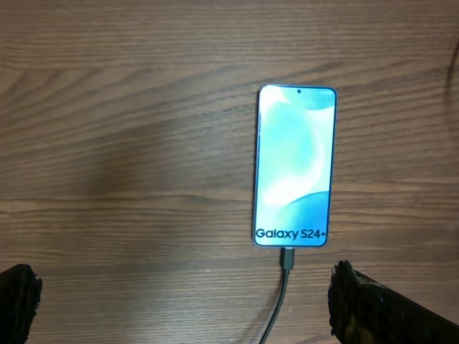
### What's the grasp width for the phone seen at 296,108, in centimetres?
7.5 cm

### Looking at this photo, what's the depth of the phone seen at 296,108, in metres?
0.297 m

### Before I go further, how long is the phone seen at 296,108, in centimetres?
15.9 cm

